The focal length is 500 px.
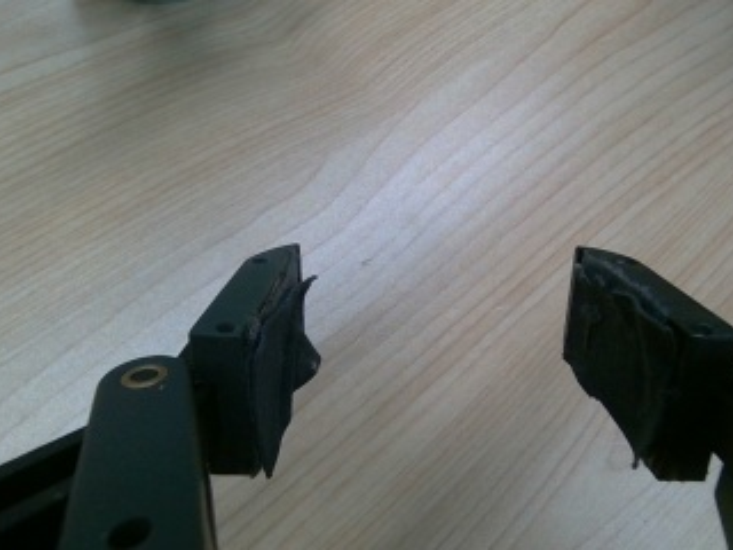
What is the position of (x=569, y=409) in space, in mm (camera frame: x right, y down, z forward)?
(62, 41, 149)

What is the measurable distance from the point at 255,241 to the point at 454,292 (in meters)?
0.06

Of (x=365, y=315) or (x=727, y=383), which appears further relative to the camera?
(x=365, y=315)

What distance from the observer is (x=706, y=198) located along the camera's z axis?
0.18 metres

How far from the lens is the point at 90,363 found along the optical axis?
139 mm

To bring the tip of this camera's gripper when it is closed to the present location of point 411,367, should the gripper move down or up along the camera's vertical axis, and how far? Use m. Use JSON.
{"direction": "down", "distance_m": 0.026}

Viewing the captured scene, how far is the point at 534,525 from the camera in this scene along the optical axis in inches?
5.45

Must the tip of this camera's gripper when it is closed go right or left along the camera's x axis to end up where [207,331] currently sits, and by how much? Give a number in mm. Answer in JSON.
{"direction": "left", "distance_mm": 38}

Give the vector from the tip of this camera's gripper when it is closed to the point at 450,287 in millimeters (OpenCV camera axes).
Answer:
(12, 2, 45)

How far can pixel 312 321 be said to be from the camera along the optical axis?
0.487ft

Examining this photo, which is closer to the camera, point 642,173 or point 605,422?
point 605,422

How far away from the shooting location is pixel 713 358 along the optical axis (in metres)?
0.07

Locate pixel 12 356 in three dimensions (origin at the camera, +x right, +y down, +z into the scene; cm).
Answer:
(-9.5, 2.2, 13.7)

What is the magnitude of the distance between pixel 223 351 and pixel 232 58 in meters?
0.13

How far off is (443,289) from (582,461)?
0.07m

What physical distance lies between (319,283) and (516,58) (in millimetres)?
115

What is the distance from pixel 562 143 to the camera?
176mm

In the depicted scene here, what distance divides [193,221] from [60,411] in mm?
63

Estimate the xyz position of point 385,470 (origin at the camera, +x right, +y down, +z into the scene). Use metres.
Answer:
(0.006, 0.055, 0.139)

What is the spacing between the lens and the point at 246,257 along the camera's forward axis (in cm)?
15.2

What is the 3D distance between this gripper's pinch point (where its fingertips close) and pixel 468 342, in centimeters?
4.8

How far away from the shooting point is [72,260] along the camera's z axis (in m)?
0.15

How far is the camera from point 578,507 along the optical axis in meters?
0.14

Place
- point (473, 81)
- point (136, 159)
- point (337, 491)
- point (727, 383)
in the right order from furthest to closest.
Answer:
1. point (473, 81)
2. point (136, 159)
3. point (337, 491)
4. point (727, 383)

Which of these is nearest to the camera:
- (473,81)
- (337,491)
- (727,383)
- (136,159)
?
(727,383)

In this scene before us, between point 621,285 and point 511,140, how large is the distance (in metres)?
0.10

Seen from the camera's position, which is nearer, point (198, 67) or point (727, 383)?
point (727, 383)
